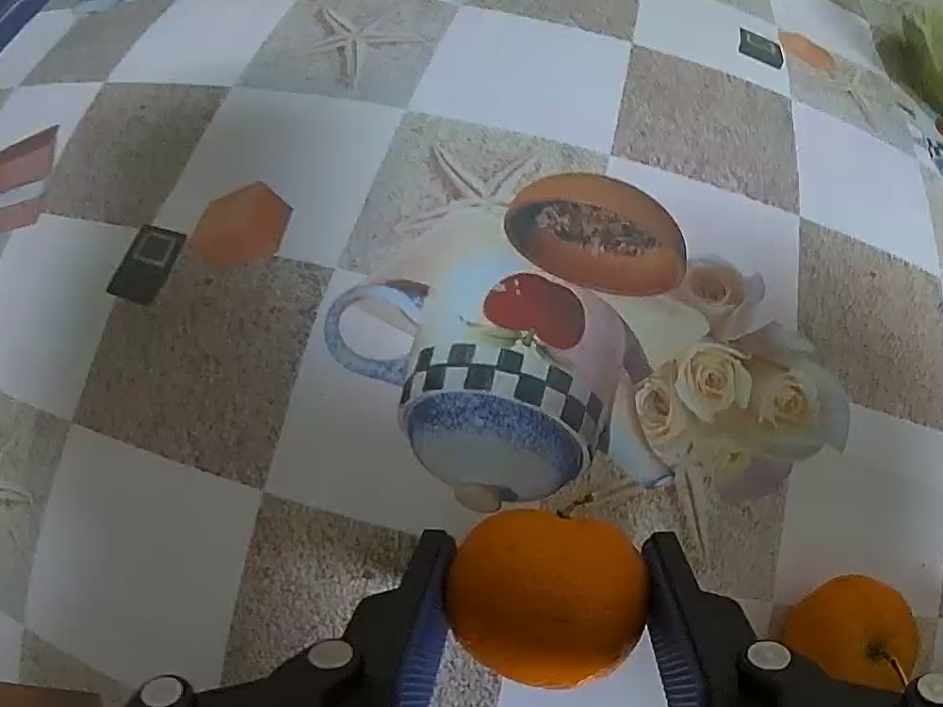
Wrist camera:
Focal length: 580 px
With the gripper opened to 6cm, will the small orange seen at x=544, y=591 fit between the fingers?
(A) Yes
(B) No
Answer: (A)
